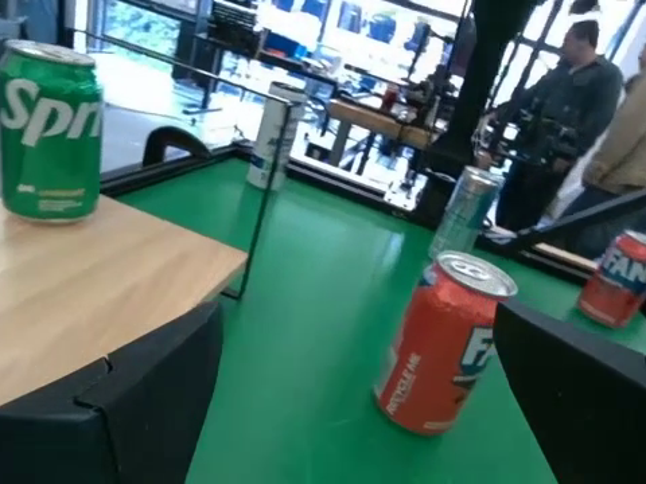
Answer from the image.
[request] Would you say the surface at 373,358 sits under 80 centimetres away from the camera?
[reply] Yes
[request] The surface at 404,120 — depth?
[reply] The surface at 404,120 is at a depth of 211.5 centimetres.
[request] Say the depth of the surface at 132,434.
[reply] From where the picture was taken, the surface at 132,434 is about 6.5 centimetres away.
